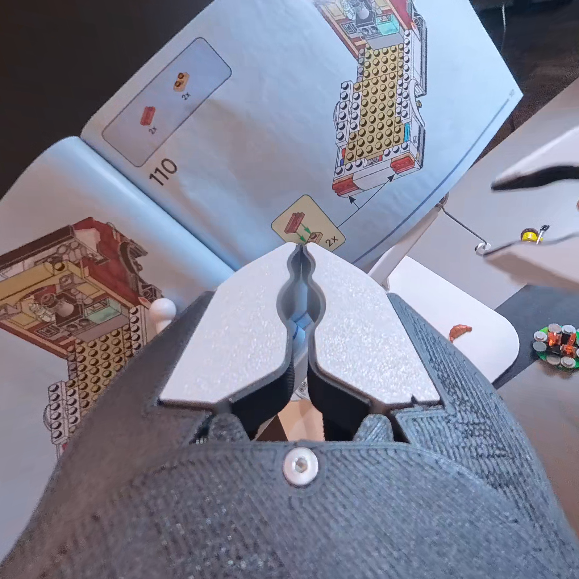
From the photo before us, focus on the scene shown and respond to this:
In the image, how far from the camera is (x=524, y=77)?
128.3 centimetres

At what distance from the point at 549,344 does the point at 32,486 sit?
1.072ft

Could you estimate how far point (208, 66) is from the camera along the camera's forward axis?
4.26 inches

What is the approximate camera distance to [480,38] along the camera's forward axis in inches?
5.38

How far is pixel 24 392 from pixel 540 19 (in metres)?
2.46

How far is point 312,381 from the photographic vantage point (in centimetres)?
7.6

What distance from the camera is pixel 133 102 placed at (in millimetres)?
108

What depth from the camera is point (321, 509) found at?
0.157 ft

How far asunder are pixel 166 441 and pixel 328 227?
10.3cm

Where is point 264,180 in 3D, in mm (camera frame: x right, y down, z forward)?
(-10, -48, 123)

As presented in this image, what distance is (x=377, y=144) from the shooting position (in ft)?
0.42

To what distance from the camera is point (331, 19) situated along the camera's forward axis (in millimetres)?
114

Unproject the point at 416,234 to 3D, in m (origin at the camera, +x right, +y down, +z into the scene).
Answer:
(0.068, -0.030, 0.148)

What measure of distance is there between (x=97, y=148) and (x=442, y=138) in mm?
154

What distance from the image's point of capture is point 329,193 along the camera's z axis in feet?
0.42

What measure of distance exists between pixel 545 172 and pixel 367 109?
9.4 cm

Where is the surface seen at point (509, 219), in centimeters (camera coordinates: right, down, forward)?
(22.2, -7.2, 27.7)

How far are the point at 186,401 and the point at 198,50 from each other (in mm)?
124
